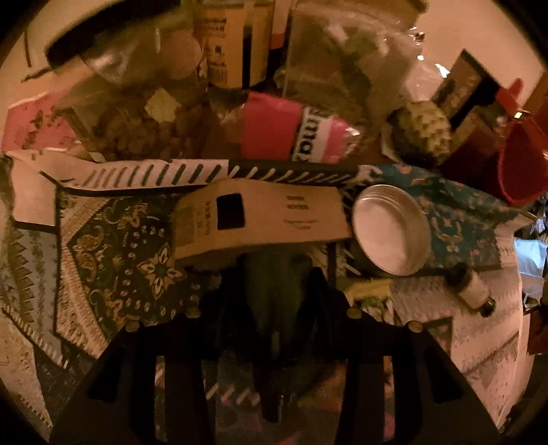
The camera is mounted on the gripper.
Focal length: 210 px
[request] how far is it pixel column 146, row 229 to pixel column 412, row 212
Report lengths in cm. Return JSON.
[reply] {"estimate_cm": 20.9}
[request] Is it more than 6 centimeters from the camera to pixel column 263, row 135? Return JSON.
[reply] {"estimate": true}
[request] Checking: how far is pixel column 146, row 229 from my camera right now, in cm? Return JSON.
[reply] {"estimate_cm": 13.8}
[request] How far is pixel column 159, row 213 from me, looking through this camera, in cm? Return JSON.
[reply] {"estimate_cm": 14.3}
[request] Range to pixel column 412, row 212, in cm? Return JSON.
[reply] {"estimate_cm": 14.5}
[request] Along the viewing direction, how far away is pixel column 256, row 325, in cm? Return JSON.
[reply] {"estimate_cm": 8.9}
